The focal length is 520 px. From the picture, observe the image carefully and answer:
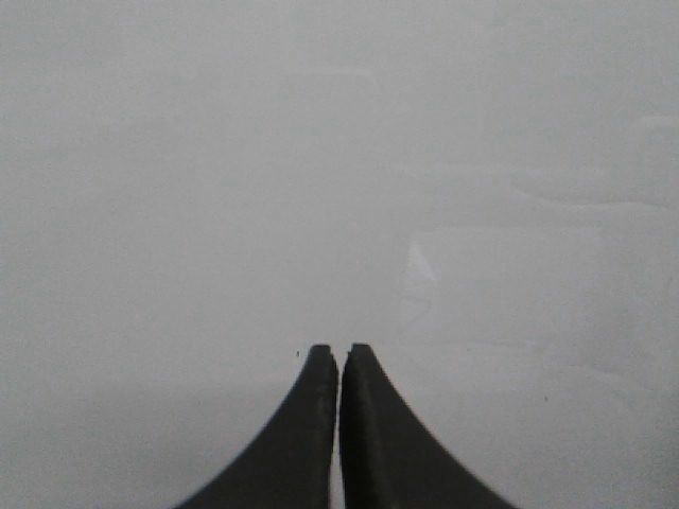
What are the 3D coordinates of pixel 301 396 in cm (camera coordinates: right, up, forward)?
(-0.7, -2.8, 8.9)

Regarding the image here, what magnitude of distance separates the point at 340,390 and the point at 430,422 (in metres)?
0.15

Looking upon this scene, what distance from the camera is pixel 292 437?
0.08 m

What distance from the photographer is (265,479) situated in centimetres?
6.6

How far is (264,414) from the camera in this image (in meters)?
0.23

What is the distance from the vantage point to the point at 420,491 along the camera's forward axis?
2.54 inches

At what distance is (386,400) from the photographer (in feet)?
0.29

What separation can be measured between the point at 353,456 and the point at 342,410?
0.01m

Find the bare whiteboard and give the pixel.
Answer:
(318, 159)

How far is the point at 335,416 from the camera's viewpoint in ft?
0.29

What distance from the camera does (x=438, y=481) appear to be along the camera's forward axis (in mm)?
67

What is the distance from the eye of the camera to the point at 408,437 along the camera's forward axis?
0.08 m

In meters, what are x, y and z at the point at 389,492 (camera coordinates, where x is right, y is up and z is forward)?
(0.006, -0.031, 0.064)

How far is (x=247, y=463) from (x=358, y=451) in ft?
0.06
